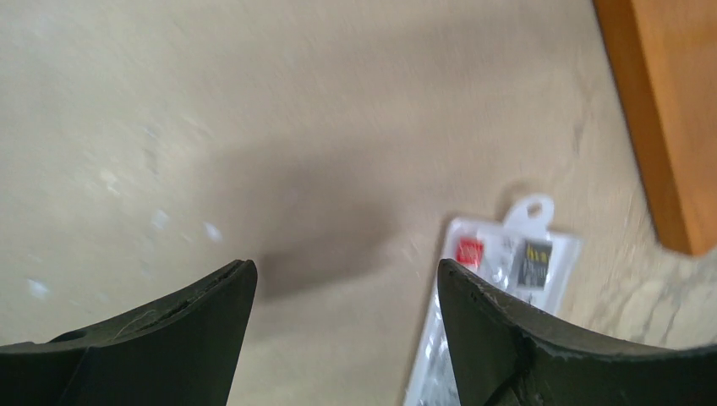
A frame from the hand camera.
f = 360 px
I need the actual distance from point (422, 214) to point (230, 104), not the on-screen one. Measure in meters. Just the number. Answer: 0.10
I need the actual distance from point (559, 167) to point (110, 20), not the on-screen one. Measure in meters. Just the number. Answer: 0.21
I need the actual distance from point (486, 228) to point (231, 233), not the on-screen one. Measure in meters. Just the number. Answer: 0.13
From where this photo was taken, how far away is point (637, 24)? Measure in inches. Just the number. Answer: 6
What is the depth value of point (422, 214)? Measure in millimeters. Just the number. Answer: 179
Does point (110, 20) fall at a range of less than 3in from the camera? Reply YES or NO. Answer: NO
